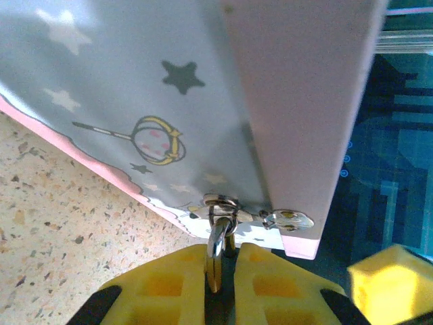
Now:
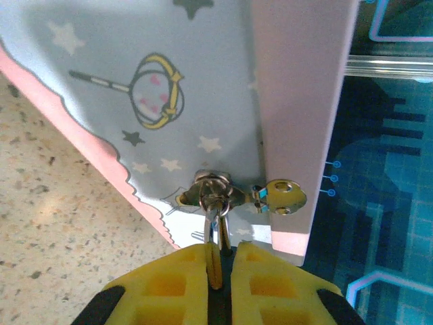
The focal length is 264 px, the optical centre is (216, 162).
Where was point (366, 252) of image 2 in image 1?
[382, 230]
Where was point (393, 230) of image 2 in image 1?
[409, 207]
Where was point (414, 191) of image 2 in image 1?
[429, 167]
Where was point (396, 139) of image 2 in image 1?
[408, 115]
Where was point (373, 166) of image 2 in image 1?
[386, 144]
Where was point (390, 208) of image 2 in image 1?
[405, 185]
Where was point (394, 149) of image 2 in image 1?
[406, 126]
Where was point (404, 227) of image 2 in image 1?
[421, 203]
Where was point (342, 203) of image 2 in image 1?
[356, 183]
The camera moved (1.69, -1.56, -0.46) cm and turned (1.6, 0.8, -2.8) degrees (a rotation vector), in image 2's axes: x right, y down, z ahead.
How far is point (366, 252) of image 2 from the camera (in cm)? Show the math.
Match in image 1: (382, 230)
Lens distortion: small
Corrected for the turn = (382, 230) rotated by (-1.6, -0.8, 2.8) degrees = (375, 245)
Shift in x = 375 - 366 = 9 px, too small to triangulate
Depth ≈ 58.8 cm
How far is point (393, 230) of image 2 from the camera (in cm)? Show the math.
Match in image 1: (409, 207)
Lens distortion: small
Corrected for the turn = (409, 207) rotated by (-1.6, -0.8, 2.8) degrees = (402, 223)
Shift in x = 402 - 393 = 9 px, too small to triangulate
Depth ≈ 58.3 cm
